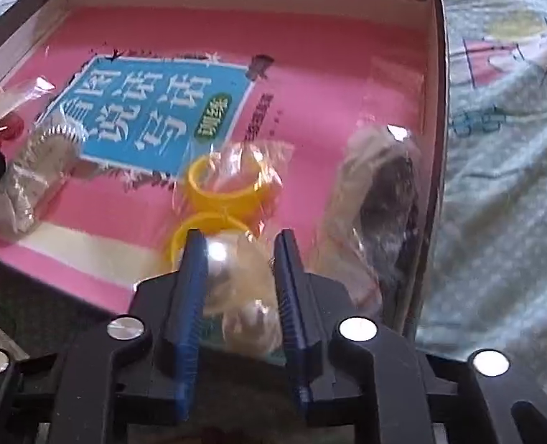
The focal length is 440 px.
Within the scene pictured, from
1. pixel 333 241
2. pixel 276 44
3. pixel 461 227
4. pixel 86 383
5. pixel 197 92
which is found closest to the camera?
pixel 86 383

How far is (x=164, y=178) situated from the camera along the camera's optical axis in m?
0.207

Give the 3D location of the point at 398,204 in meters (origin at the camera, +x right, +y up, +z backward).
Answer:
(0.044, 0.005, -0.153)

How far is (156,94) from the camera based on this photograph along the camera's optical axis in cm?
23.6

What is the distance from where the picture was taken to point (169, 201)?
0.653ft

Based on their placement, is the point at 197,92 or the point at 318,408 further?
the point at 197,92

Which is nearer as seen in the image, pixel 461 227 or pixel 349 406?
pixel 349 406

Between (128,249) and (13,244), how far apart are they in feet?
0.214

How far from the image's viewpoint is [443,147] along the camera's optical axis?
0.513 feet

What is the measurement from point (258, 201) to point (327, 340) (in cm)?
10.3

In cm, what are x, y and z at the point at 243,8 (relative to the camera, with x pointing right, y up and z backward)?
(-1.9, 14.5, -27.5)

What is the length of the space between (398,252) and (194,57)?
178mm

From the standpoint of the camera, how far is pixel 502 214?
17.5cm

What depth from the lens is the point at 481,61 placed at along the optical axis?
22.5 centimetres

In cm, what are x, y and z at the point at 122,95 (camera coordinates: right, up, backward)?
(-8.8, 7.2, -23.8)

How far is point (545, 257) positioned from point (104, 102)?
0.243 m

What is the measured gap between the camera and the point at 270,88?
9.08 inches

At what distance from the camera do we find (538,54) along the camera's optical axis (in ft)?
0.684

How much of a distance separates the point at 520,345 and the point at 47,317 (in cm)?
19.4

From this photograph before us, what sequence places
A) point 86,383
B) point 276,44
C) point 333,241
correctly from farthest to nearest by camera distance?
1. point 276,44
2. point 333,241
3. point 86,383

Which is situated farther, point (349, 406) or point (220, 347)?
point (220, 347)

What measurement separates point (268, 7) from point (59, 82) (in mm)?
151

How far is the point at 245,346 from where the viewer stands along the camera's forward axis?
0.425 feet
